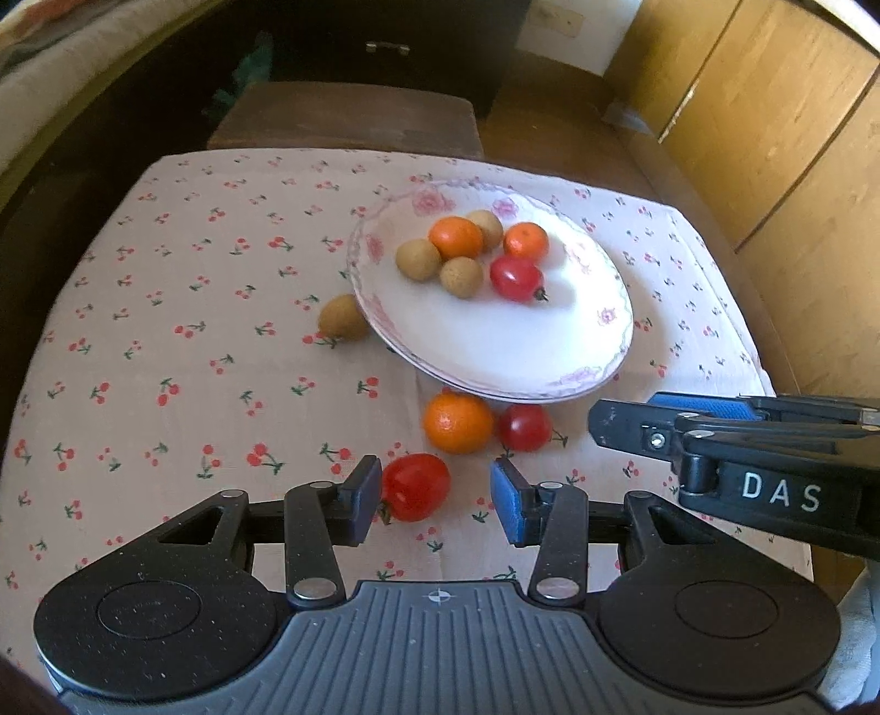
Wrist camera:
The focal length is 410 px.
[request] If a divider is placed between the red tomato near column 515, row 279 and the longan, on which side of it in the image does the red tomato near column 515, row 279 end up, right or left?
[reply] right
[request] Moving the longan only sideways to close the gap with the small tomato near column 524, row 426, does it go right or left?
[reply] right
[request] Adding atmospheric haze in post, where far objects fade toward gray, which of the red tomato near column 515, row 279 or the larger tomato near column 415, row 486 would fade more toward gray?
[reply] the red tomato
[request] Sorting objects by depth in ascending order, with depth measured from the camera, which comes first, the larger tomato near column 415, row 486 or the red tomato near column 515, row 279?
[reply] the larger tomato
